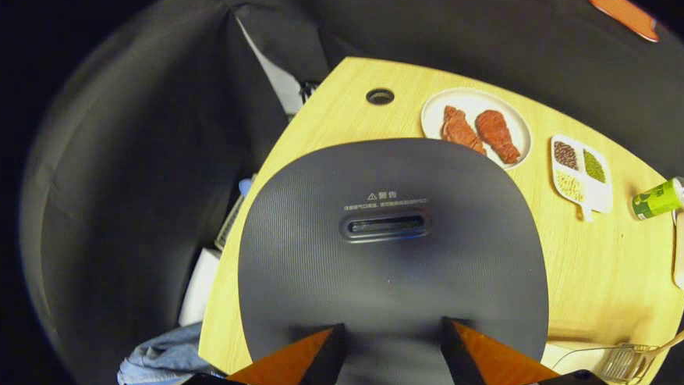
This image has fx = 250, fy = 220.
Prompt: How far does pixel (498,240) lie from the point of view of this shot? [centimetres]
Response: 13.0 cm, roughly.

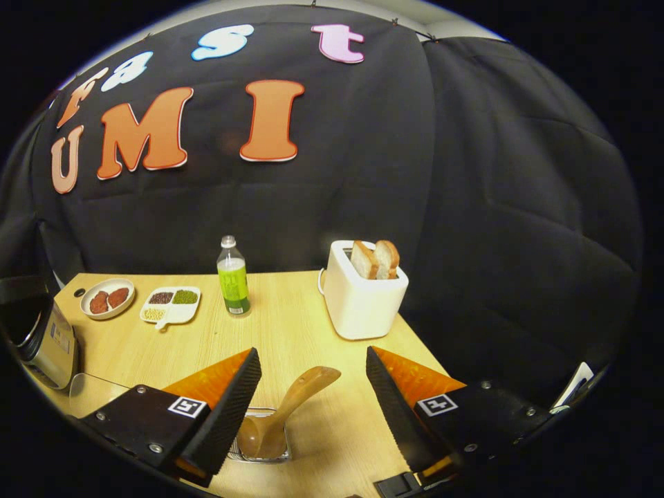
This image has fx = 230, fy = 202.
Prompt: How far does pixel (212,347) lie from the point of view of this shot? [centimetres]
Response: 35.3 cm, roughly.

